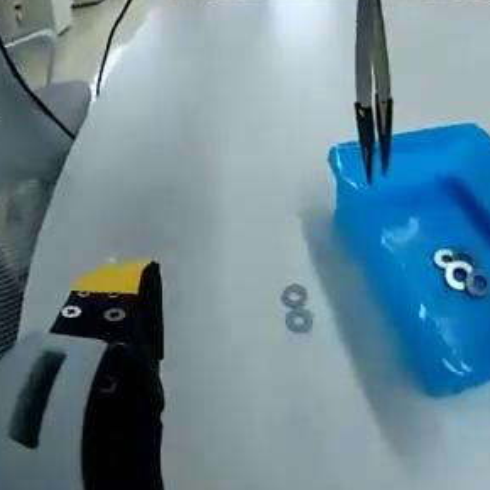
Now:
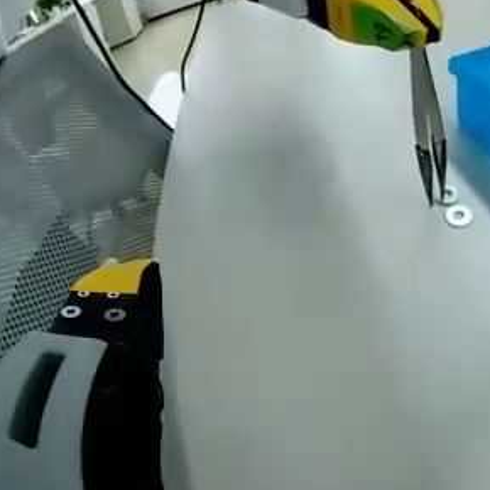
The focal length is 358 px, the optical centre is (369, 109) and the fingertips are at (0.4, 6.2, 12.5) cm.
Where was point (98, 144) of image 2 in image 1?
out of view
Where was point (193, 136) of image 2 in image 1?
[92, 148]
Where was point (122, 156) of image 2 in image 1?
[19, 163]
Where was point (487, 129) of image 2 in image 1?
[358, 227]
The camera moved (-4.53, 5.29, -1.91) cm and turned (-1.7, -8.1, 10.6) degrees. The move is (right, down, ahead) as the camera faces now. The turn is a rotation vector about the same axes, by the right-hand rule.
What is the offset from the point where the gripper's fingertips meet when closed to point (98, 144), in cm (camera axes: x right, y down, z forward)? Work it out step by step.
In image 1: out of view, so can't triangulate
Depth by eye ≈ 24.1 cm
Right of the camera ≈ -23.2 cm
Down from the camera ≈ 3.0 cm
Offset = (right, down, depth) − fingertips = (-23.2, 3.0, 24.1) − (0.4, 6.2, 12.5) = (-23.6, -3.2, 11.6) cm
Between the fingers? no
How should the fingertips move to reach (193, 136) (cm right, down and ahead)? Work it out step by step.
In image 1: (92, 148)
Lens distortion: too large to triangulate
Depth by eye ≈ 30.5 cm
Right of the camera ≈ -16.5 cm
Down from the camera ≈ 2.5 cm
Offset = (right, down, depth) − fingertips = (-16.5, 2.5, 30.5) − (0.4, 6.2, 12.5) = (-16.9, -3.7, 18.0) cm
Between the fingers? no
